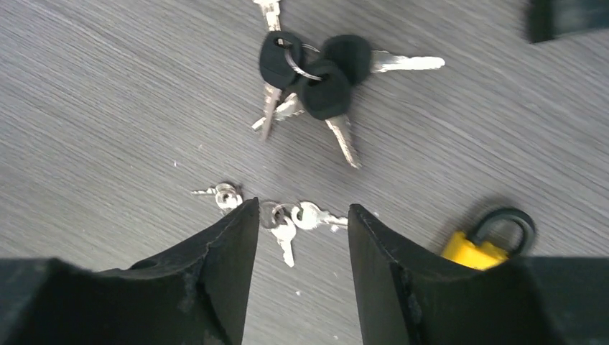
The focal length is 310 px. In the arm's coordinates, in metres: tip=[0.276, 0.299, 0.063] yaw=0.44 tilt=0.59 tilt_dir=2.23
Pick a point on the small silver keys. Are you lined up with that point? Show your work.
Small silver keys: at (307, 214)
Going straight down, the gripper lands at: (313, 176)
Error right in the picture ~ -0.004 m
Error up in the picture ~ -0.027 m
Picture right, in the arm's axes = (cos(yaw), sin(yaw)) = (cos(0.44), sin(0.44)) = (0.905, 0.426)
Picture up, in the arm's axes = (-sin(yaw), cos(yaw)) = (-0.426, 0.905)
Move = error right * picture right + error up * picture up = -0.004 * (0.905, 0.426) + (-0.027) * (-0.426, 0.905) = (0.008, -0.026) m
Target = tip + move = (0.276, 0.299) + (0.008, -0.026) = (0.284, 0.273) m
Distance to move = sqrt(0.008**2 + (-0.026)**2) = 0.027 m
Lined up (within 0.02 m)? 0.027 >= 0.02, so no
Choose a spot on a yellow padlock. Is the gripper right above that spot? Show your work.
Yellow padlock: at (477, 246)
Going straight down, the gripper lands at: (313, 176)
Error right in the picture ~ 0.099 m
Error up in the picture ~ -0.033 m
Picture right, in the arm's axes = (cos(yaw), sin(yaw)) = (cos(0.44), sin(0.44)) = (0.905, 0.426)
Picture up, in the arm's axes = (-sin(yaw), cos(yaw)) = (-0.426, 0.905)
Move = error right * picture right + error up * picture up = 0.099 * (0.905, 0.426) + (-0.033) * (-0.426, 0.905) = (0.104, 0.012) m
Target = tip + move = (0.276, 0.299) + (0.104, 0.012) = (0.380, 0.311) m
Distance to move = sqrt(0.104**2 + 0.012**2) = 0.105 m
Lined up (within 0.02 m)? 0.105 >= 0.02, so no
